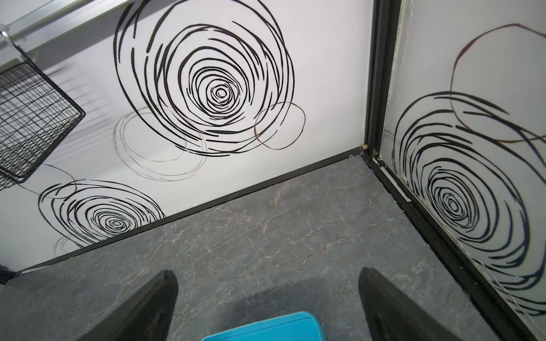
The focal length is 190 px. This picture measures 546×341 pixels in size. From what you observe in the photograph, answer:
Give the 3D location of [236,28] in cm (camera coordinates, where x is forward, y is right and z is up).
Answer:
(31.5, -5.0, 21.7)

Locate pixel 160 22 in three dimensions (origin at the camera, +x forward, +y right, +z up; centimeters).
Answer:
(29.7, -16.5, 21.3)

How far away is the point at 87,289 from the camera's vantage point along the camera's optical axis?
47.0 centimetres

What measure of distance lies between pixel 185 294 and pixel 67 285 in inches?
14.85

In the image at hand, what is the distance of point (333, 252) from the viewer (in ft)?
1.145

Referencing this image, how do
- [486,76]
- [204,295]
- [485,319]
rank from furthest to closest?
[204,295] > [485,319] > [486,76]

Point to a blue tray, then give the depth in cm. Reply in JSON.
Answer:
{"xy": [266, 324], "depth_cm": 26.8}

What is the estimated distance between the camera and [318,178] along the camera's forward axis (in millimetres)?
466

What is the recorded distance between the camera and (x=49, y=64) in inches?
12.13

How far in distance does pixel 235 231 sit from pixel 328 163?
0.933 ft

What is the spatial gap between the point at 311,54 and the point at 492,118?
26.5 centimetres

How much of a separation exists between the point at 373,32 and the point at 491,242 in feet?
1.168

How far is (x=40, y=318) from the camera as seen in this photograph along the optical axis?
0.459 m

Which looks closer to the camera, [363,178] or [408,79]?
[408,79]

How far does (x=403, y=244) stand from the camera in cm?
32.1

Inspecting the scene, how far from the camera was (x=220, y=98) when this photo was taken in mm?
385

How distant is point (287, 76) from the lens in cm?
37.4
